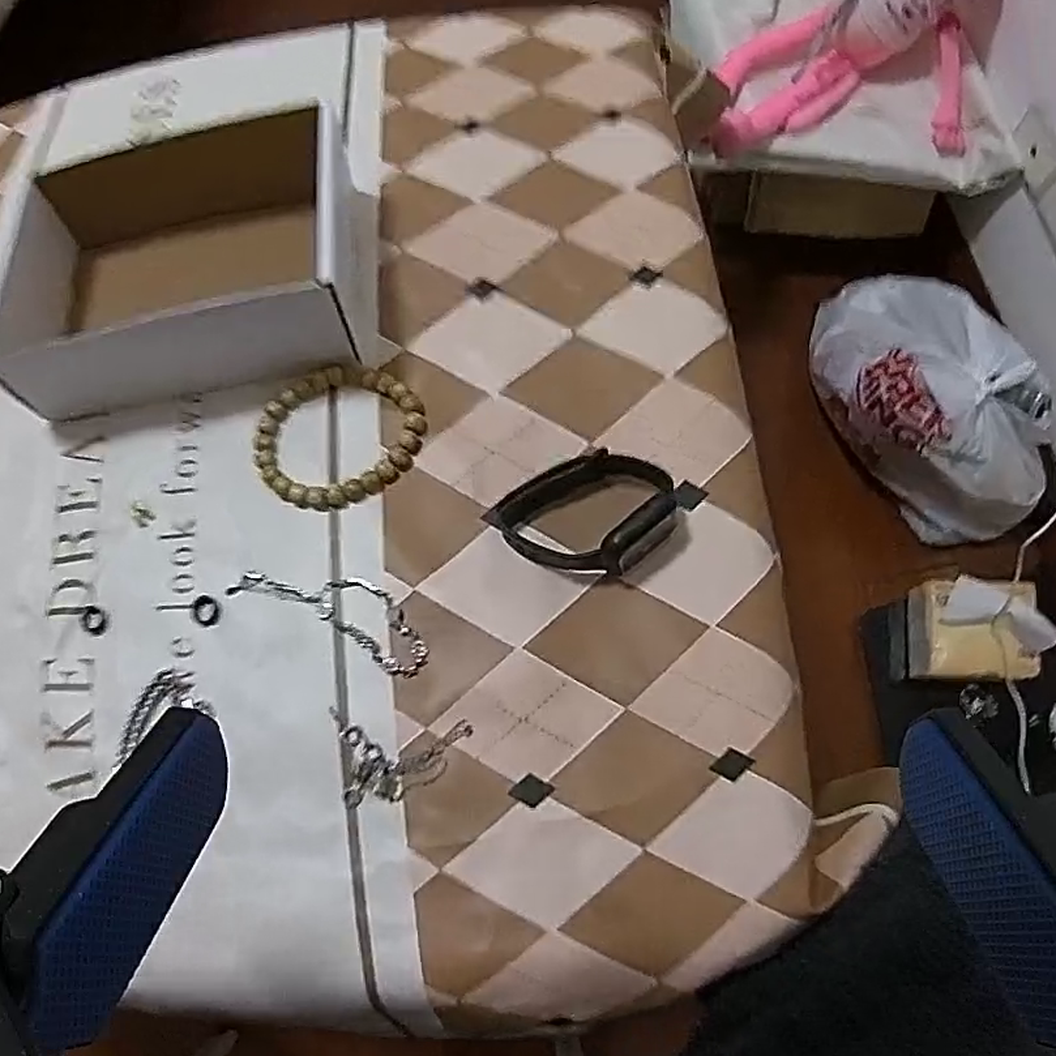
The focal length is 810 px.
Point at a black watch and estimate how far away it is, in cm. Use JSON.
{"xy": [652, 520], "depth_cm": 32.3}
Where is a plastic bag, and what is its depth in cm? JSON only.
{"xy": [920, 379], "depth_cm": 66.7}
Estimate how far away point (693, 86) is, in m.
0.568
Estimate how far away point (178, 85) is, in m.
0.456
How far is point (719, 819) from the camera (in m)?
0.310
